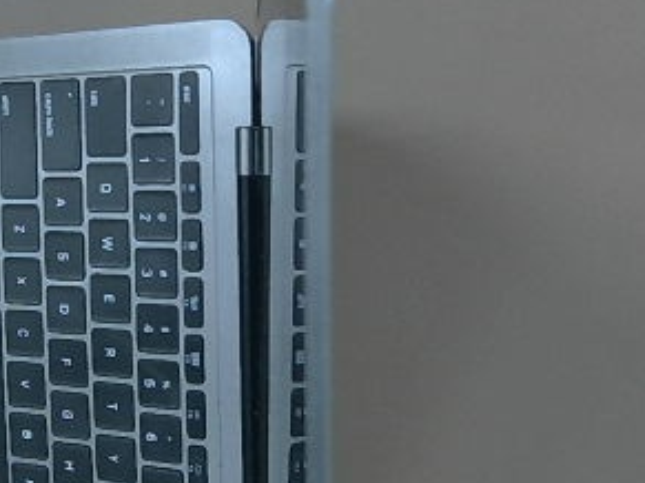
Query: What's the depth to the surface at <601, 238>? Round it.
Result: ~16 inches
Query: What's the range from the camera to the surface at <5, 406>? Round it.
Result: ~13 inches
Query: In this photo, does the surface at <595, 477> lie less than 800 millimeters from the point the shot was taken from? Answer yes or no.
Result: Yes
